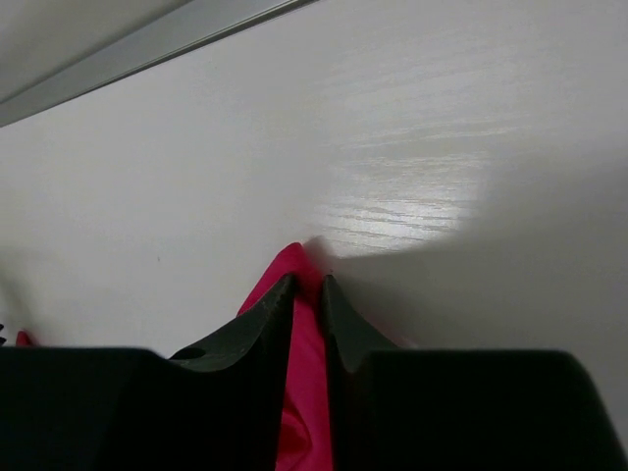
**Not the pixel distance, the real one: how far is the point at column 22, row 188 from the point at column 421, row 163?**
359 millimetres.

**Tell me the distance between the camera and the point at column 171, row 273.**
214 millimetres.

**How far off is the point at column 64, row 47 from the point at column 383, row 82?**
227 millimetres.

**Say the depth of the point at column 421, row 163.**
121 millimetres.

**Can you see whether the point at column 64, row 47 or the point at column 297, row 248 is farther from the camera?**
The point at column 64, row 47.

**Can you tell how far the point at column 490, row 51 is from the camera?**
105 millimetres.

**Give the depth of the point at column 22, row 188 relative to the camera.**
330 millimetres.

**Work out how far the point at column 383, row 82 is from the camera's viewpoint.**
124 millimetres.

